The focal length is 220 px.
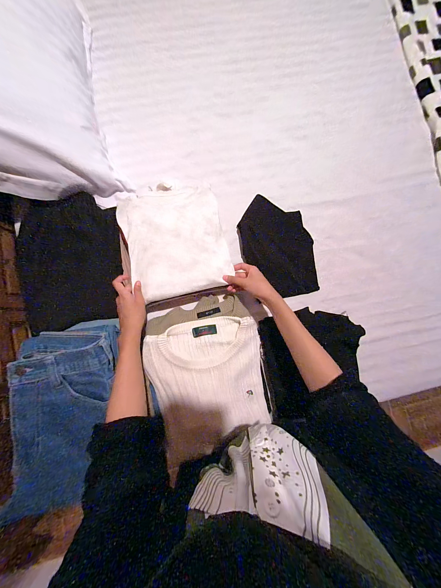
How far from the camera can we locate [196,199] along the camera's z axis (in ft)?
1.64

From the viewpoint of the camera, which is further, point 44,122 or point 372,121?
point 372,121

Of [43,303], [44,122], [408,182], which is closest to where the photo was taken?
[44,122]

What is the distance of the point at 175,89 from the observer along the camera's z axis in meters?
0.59

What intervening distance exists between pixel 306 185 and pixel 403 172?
27.7 cm

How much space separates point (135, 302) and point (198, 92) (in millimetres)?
611

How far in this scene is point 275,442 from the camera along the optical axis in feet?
0.92

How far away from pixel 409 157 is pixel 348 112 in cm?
21.2

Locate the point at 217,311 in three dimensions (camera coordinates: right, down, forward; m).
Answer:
(-0.007, 0.041, 0.508)

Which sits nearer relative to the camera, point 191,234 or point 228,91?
point 191,234

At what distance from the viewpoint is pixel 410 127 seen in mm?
608

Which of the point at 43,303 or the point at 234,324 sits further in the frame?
the point at 43,303

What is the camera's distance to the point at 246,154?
58.4cm

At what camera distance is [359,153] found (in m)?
0.60

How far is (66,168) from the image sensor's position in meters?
0.46

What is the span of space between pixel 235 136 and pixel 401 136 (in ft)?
1.53

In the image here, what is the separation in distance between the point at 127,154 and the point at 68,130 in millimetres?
142

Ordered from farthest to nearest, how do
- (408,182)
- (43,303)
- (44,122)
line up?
(408,182) > (43,303) > (44,122)

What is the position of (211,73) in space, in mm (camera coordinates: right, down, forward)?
(-25, -629, 614)

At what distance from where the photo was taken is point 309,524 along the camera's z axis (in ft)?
0.59

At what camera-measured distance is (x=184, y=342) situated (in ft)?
1.51

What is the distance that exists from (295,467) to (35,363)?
1.410ft

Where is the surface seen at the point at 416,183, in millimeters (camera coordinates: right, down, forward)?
(545, -307, 598)
